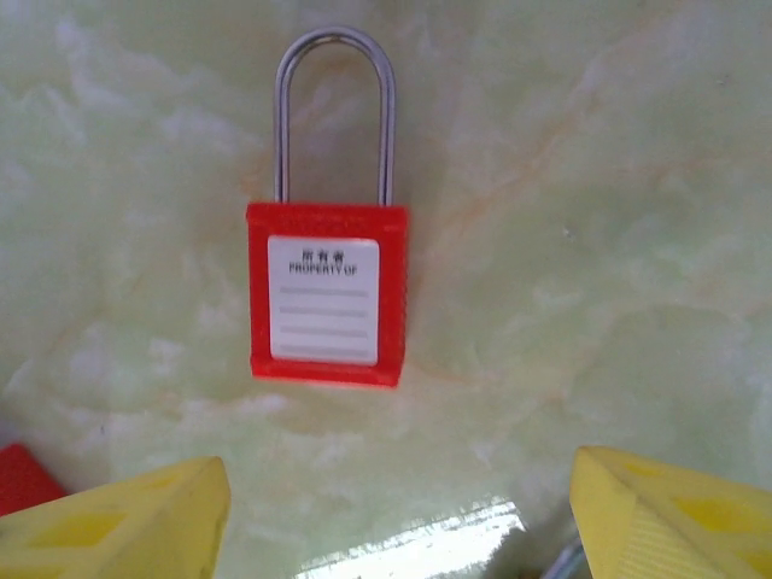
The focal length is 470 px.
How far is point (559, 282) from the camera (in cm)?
12.8
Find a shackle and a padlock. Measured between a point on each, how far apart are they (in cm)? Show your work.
Shackle: at (341, 35), depth ~ 11.4 cm
Padlock: at (328, 262), depth ~ 11.2 cm
Difference across the image ~ 5.6 cm
Depth difference = 11.4 - 11.2 = 0.2 cm
Total distance = sqrt(difference across the image**2 + depth difference**2) = sqrt(5.6**2 + 0.2**2) = 5.6 cm
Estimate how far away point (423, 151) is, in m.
0.12
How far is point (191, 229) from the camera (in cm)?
13.5
